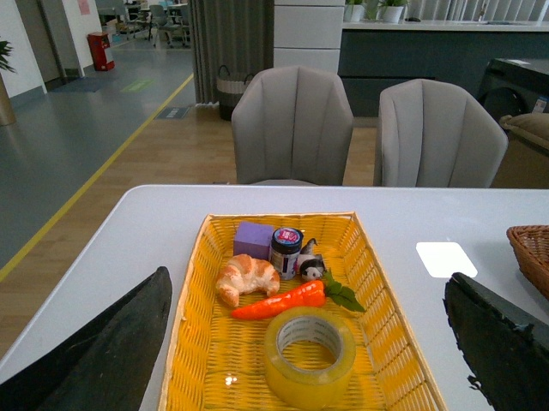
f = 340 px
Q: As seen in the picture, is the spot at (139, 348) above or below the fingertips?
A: In the picture, the spot at (139, 348) is below the fingertips.
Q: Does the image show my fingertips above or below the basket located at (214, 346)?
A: The fingertips appear above the basket located at (214, 346) in the image.
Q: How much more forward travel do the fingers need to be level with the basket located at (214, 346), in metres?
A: It's 0.219 m.
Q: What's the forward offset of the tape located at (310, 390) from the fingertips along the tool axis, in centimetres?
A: The tape located at (310, 390): 14.1 cm.
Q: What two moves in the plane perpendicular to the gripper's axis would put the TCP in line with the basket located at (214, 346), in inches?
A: It's 3.4 in left and 12.1 in down in the gripper's frame.
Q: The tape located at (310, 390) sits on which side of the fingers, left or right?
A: The tape located at (310, 390)? right.
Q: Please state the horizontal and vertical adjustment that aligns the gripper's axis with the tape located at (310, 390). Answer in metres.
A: Aligning the claw with the tape located at (310, 390) in the gripper frame takes 0.030 m right and 0.279 m down.
